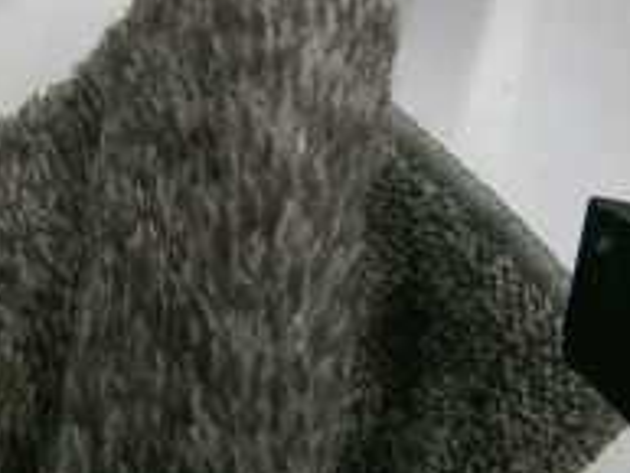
What's the distance from my viewpoint to the grey fuzzy sock at pixel (223, 278)?
Options: 3.1in | 13.7in | 6.5in
3.1in
Looking at this photo, what's the depth of the point at (249, 380)?
Options: 5.7in | 20.9in | 11.0in | 3.0in
3.0in
Give me the range from the camera to the point at (34, 122).
Options: 8.8in | 4.7in
4.7in
Work out how far the point at (83, 184) is from the camera's viewpoint.
Options: 4.6in | 3.0in | 7.0in
4.6in
